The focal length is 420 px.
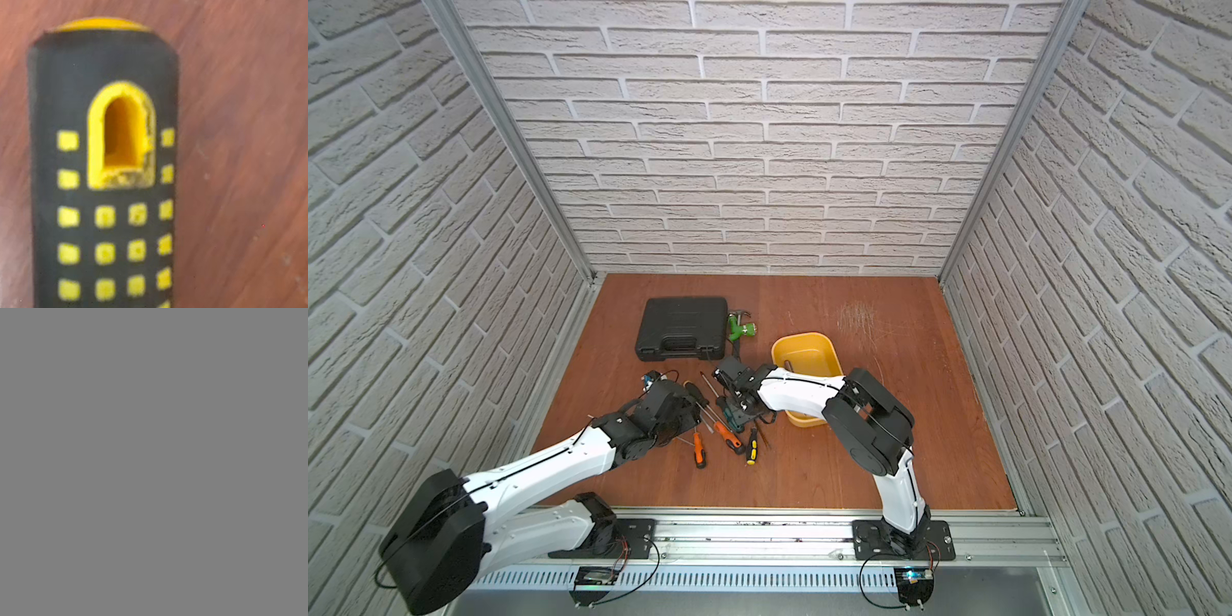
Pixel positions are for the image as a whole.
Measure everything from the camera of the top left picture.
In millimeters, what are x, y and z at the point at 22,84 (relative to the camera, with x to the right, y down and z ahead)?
(-28, -13, 85)

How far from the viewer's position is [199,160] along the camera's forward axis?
9.2cm

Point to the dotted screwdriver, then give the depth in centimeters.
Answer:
(109, 250), 6.6 centimeters

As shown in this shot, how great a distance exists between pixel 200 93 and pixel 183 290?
0.132ft

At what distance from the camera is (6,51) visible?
0.084 m

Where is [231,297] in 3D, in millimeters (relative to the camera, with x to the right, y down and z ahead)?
(16, 30, 96)

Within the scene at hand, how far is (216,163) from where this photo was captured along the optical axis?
0.093 metres

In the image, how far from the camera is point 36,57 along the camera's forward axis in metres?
0.064

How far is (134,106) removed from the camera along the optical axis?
64 millimetres

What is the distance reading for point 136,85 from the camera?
0.063 meters

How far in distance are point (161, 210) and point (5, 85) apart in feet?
0.136

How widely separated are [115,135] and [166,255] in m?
0.021

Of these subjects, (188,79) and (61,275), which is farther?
(188,79)

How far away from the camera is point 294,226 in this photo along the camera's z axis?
0.096 meters

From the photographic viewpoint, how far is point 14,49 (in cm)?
8.4

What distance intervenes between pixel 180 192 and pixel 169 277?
0.022 meters
